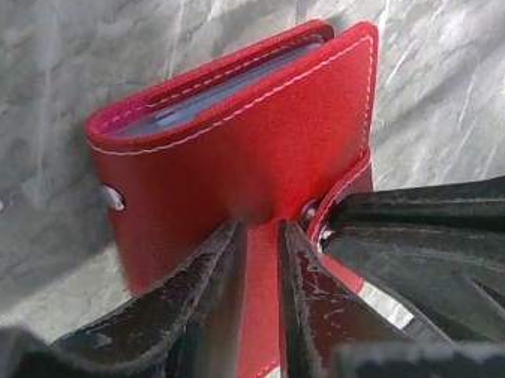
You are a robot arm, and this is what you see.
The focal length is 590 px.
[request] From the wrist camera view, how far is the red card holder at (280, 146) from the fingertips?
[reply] 0.9 inches
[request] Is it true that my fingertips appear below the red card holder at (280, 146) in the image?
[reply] yes
